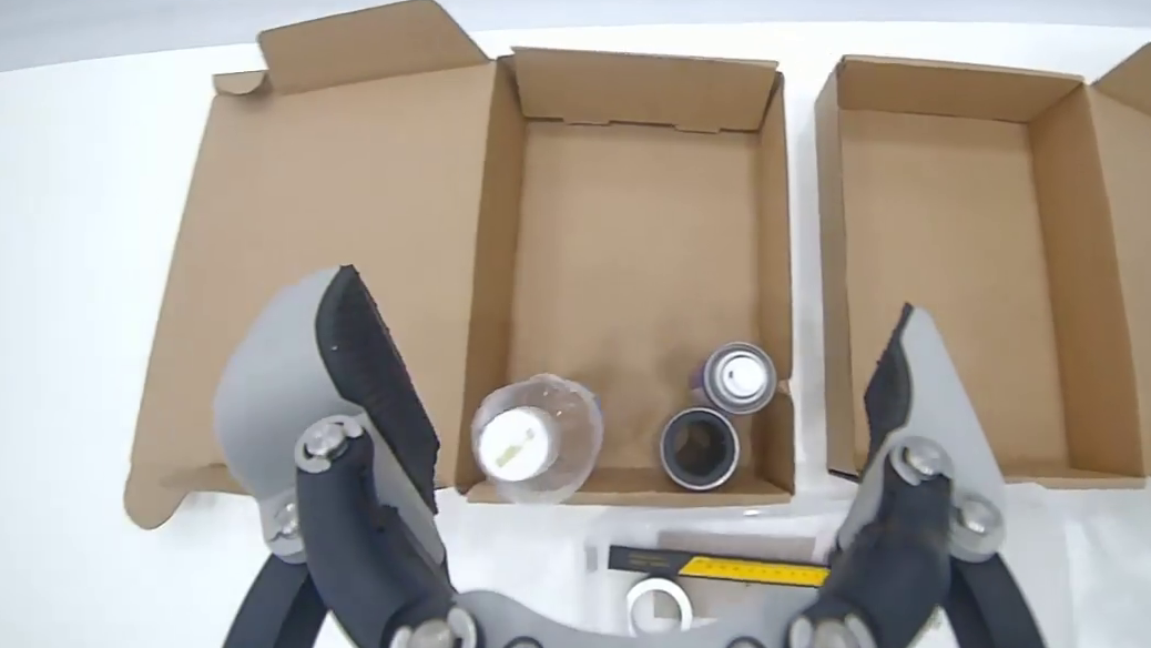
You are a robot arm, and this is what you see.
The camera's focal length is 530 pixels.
I'd like to know the width of the spray can. [cm] Digits only.
Answer:
4.6
Estimate depth: the black cup. [cm] Digits only.
Answer:
34.5
whats closer to the camera the spray can or the caliper
Answer:
spray can
If you stretched a string from the caliper at (x=745, y=571) straight to the spray can at (x=735, y=377), how long would it be, in cm? Digits only.
Answer:
16.3
